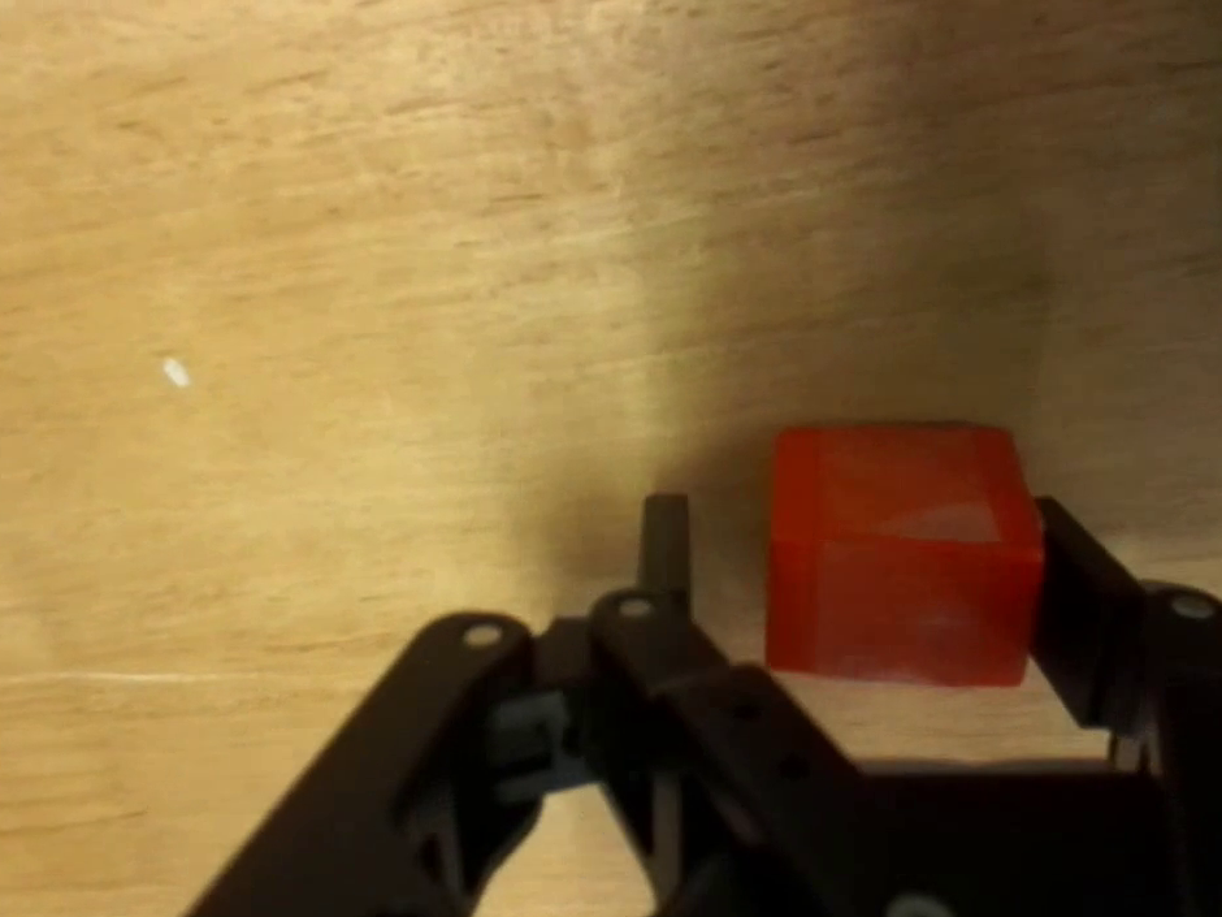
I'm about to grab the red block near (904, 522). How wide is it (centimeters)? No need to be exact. approx. 4 cm
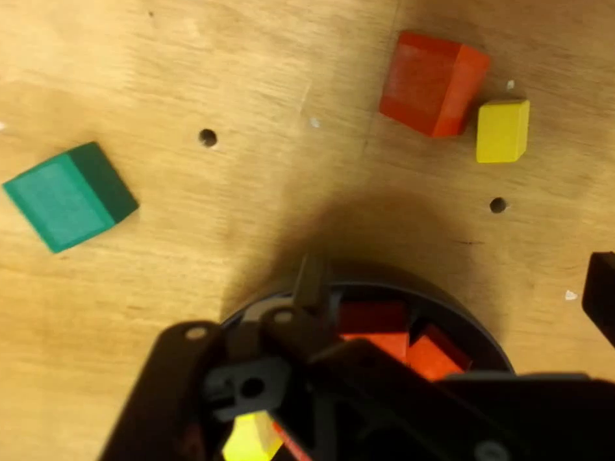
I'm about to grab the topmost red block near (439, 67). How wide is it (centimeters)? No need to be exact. approx. 4 cm
